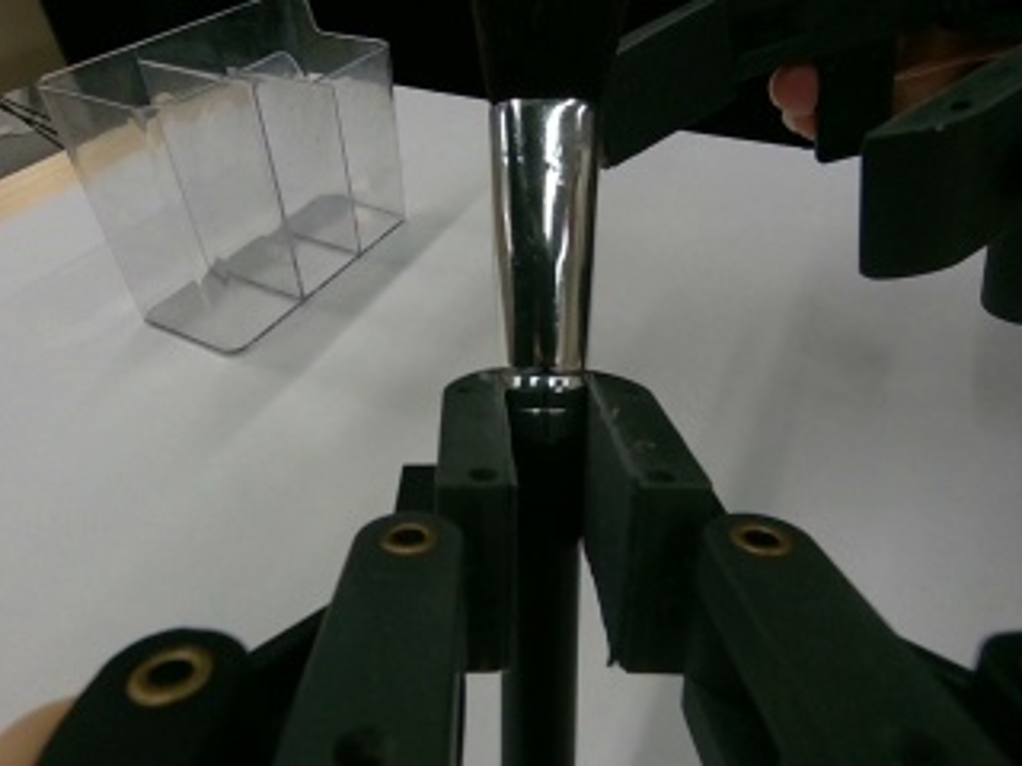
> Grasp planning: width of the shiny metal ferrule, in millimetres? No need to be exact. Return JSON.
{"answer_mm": 12}
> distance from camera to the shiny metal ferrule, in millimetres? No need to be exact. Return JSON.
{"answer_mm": 81}
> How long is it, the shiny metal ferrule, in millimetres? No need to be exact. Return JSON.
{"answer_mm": 32}
